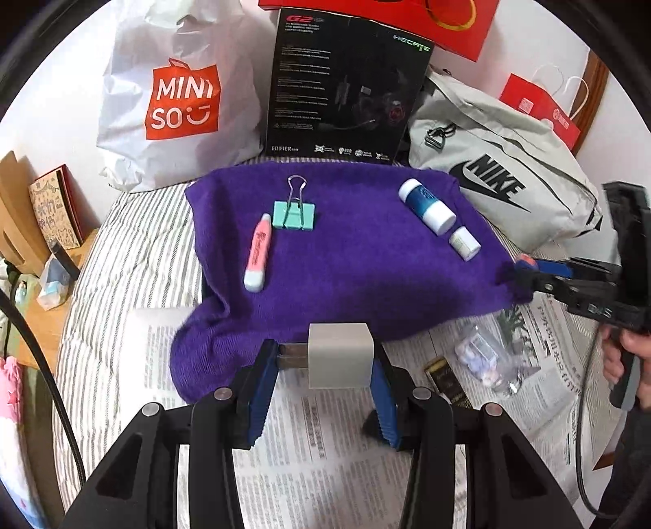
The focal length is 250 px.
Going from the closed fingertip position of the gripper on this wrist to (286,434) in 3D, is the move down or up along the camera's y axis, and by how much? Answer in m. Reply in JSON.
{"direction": "down", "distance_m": 0.072}

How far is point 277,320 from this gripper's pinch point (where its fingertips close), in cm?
7.5

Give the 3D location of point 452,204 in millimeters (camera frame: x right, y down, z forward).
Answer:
(190, -113, 315)

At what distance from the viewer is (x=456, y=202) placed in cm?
31.1

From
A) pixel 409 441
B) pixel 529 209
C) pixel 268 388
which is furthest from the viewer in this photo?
pixel 529 209

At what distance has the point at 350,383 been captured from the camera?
106 millimetres

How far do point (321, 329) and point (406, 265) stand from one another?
0.170m

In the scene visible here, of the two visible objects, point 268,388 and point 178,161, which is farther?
point 178,161

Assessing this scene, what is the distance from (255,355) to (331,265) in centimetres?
11.6

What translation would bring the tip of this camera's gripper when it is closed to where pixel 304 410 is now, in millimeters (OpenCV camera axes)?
(-12, 58, 33)

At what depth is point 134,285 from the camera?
195 millimetres

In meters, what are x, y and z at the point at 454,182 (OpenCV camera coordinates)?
(0.198, -0.149, 0.315)

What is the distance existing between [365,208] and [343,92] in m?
0.172

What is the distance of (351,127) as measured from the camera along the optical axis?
316mm

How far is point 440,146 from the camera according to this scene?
31.8cm

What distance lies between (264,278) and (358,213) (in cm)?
14.0

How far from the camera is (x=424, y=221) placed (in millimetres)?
287

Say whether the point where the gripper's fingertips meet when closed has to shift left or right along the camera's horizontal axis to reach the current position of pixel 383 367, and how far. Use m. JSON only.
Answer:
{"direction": "right", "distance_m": 0.025}

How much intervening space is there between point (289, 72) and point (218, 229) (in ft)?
0.743

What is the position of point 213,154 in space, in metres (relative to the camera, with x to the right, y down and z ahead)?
(-0.135, -0.160, 0.262)

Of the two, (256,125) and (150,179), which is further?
(256,125)

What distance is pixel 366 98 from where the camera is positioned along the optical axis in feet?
0.910

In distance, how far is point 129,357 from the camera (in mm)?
155

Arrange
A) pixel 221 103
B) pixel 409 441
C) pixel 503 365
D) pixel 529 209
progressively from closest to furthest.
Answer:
pixel 409 441 → pixel 503 365 → pixel 221 103 → pixel 529 209

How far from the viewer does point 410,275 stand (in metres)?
0.244

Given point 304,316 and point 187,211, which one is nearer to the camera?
point 304,316

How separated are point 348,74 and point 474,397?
0.400 m
